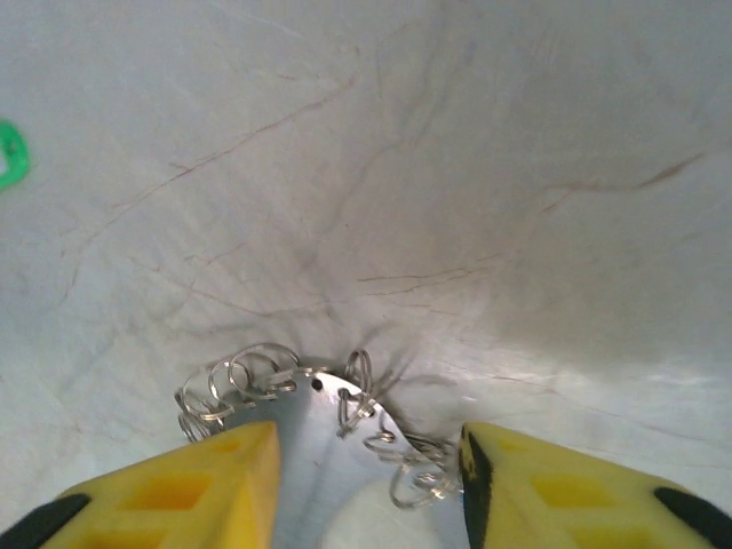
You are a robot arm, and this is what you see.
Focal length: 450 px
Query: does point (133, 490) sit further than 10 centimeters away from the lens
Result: no
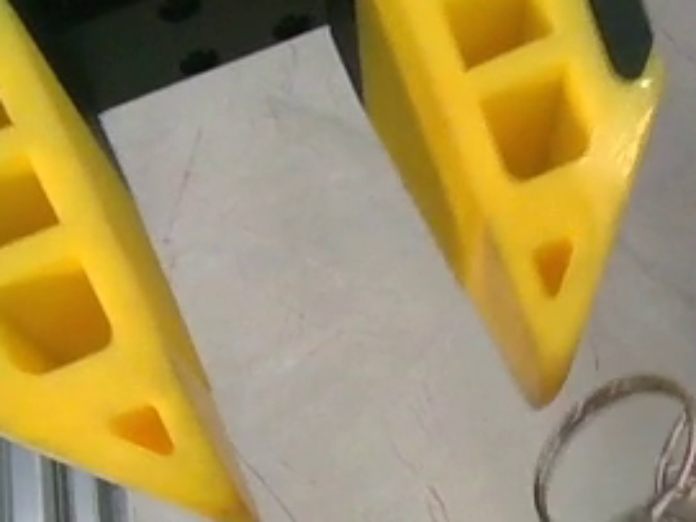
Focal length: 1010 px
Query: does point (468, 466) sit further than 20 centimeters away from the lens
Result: yes
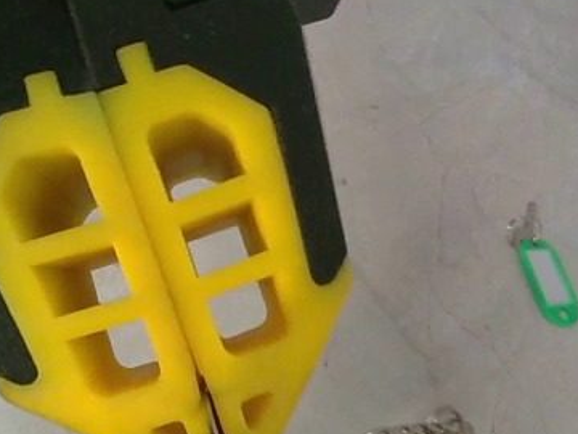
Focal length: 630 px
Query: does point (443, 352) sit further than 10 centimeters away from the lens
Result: yes
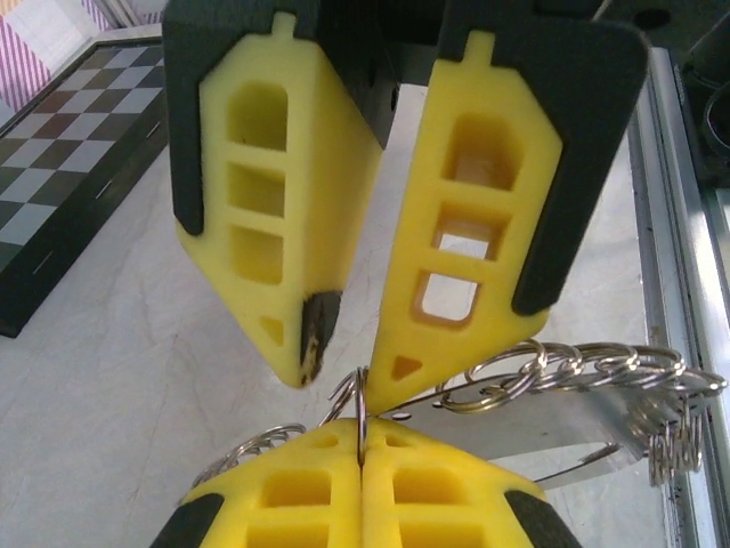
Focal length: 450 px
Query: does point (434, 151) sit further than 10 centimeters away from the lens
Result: no
